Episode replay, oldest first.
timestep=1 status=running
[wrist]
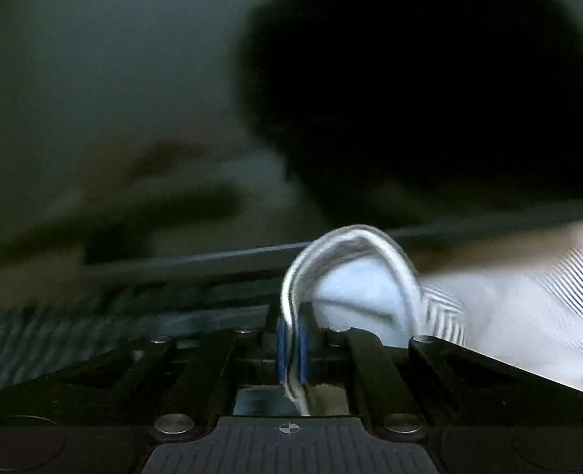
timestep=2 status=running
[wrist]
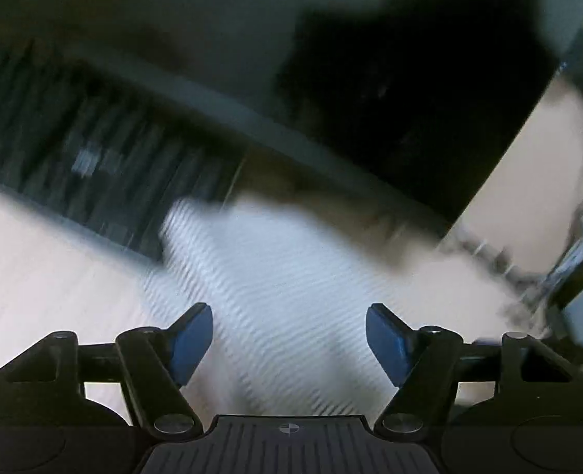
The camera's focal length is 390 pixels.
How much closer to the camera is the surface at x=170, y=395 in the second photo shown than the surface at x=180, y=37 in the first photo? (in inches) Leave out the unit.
4.1
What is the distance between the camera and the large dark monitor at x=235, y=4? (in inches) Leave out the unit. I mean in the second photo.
8.3
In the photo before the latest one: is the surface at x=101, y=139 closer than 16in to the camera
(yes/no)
Yes
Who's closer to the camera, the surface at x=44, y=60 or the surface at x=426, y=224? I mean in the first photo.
surface at x=44, y=60
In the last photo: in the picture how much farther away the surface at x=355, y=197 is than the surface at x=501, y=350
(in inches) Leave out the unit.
7.7
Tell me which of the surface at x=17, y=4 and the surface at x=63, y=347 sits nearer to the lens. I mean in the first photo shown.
surface at x=17, y=4
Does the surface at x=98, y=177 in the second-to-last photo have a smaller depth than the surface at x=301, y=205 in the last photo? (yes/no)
Yes
